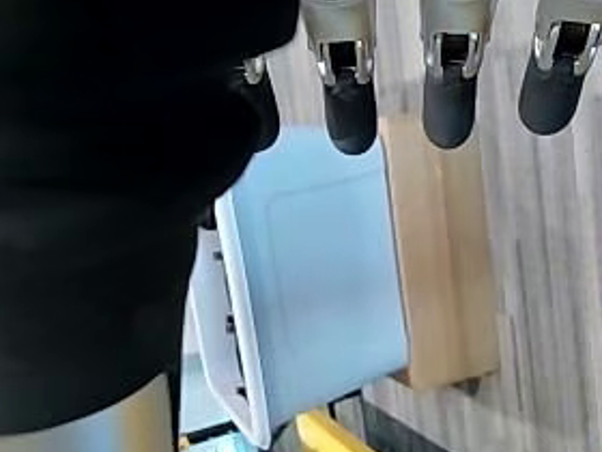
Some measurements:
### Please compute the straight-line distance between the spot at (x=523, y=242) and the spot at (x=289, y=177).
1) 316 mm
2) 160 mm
1)

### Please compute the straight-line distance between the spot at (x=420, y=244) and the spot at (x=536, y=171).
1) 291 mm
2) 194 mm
2)

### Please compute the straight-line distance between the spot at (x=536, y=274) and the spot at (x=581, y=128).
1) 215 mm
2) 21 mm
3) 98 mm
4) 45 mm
1)

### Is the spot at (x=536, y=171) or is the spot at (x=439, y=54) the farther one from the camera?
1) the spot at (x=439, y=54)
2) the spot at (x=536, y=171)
2)

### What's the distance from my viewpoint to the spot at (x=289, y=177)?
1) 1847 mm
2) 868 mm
2)

